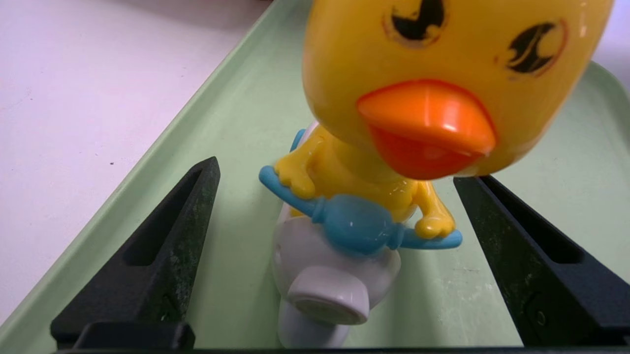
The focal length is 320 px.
Which lies at a shorter distance from the camera: the duck at (393,74) or the point at (250,40)? Answer: the duck at (393,74)
How far back from the lens is the point at (28,217) in millimetres? A rough figure will do. Don't use digits. Answer: one hundred twenty-one millimetres
Checking: how far is the duck at (393,74) from the point at (195,165) in millimetres? A rough figure will do. Don't use digits. Answer: eighty-five millimetres
Between the point at (16,226) and the point at (28,217), how far is it in millimetres? A rough figure will do. Don't use digits. Answer: five millimetres
